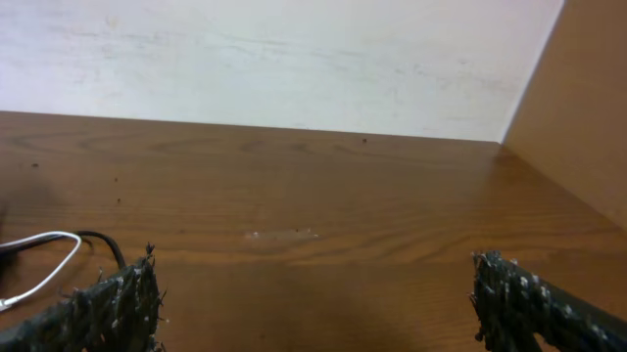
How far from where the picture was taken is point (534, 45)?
0.59 m

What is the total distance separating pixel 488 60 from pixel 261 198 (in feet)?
1.65

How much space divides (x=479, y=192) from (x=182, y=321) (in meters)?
0.43

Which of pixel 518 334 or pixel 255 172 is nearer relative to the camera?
pixel 518 334

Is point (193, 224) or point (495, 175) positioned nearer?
point (193, 224)

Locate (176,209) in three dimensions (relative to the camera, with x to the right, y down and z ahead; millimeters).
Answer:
(-161, 42, 381)

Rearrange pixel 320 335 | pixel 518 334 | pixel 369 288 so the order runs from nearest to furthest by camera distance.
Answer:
pixel 518 334 → pixel 320 335 → pixel 369 288

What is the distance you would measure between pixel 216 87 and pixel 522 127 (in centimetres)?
60.9

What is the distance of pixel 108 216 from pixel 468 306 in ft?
1.28

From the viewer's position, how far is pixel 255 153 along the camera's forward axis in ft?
1.72

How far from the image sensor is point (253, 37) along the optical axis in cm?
52.2

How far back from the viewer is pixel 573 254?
0.37m

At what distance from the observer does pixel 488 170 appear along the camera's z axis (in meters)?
0.55

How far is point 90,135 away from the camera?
0.52 m

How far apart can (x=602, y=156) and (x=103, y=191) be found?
0.73 meters

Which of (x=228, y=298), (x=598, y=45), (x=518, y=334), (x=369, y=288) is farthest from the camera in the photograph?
(x=598, y=45)

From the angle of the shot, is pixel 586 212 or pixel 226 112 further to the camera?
pixel 226 112

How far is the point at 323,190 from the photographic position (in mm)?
446

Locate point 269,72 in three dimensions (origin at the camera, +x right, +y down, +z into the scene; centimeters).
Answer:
(-7.1, -17.8, 55.5)

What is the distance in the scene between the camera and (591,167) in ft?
1.69

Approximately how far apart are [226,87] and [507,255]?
1.606 ft

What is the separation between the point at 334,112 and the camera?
1.995ft

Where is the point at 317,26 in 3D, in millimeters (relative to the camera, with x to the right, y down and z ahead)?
(12, -246, 527)
